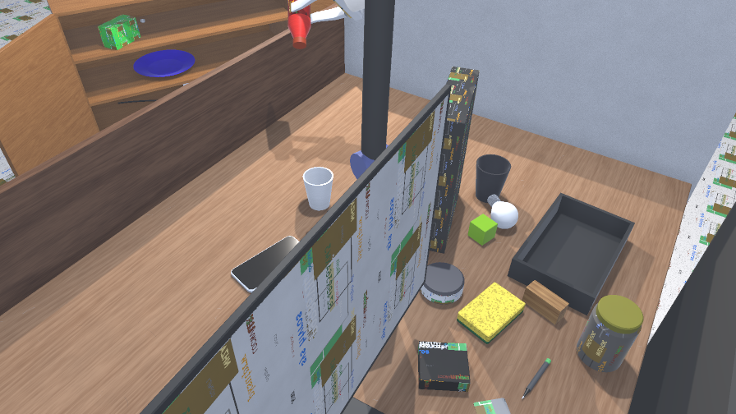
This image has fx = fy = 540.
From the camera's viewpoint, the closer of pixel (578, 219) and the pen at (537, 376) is the pen at (537, 376).
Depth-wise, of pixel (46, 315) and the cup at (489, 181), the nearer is pixel (46, 315).
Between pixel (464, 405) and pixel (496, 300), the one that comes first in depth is pixel (464, 405).
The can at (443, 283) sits one hundred four centimetres from the camera.
